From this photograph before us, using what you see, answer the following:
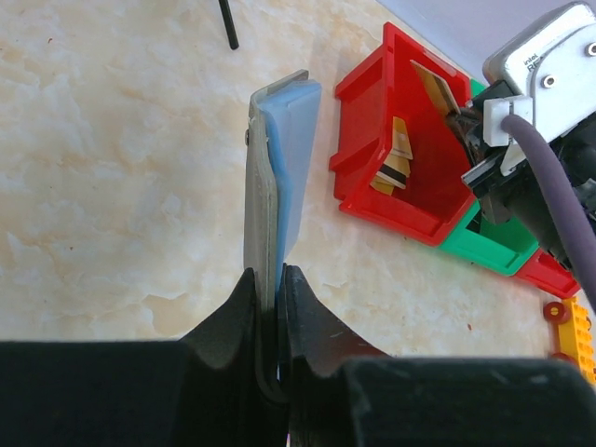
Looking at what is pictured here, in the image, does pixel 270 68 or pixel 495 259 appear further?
pixel 495 259

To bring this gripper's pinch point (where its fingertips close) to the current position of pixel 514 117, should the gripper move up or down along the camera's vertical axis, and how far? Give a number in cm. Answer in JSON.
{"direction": "up", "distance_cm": 6.6}

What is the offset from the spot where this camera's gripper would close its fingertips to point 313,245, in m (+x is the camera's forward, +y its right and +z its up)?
(0.208, 0.022, 0.000)

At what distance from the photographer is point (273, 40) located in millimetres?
402

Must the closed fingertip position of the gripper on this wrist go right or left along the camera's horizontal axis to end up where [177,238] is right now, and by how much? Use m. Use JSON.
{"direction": "left", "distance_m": 0.080}

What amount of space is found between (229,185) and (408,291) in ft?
0.69

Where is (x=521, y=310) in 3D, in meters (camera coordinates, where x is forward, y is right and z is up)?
(0.507, 0.273, -0.107)

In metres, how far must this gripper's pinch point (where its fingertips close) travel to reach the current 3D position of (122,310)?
0.15

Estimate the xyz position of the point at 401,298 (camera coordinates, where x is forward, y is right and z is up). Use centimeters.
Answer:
(39.9, 10.1, -7.3)

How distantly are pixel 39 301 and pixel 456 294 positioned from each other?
0.39 metres

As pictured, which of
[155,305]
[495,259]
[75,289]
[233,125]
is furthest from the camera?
[495,259]

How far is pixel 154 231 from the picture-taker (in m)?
0.28

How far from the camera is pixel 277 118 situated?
0.15 m

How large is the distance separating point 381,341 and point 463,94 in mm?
264

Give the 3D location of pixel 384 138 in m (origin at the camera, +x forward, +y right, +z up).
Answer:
(0.327, 0.069, 0.068)

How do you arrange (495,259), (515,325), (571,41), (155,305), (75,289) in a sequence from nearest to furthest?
(571,41) → (75,289) → (155,305) → (495,259) → (515,325)

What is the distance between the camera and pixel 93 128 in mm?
278

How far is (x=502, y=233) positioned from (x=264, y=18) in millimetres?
353

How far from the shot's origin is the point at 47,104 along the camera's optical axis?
0.866ft

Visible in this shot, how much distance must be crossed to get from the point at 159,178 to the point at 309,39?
0.24 metres

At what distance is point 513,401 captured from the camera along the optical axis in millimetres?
33

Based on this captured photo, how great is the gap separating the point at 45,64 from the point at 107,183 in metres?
0.10

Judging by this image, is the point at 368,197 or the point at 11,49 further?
the point at 368,197

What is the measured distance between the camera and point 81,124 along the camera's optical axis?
273 millimetres

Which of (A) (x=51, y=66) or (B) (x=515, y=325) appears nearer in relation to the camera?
(A) (x=51, y=66)

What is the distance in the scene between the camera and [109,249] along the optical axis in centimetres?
26.1

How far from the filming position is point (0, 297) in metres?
0.22
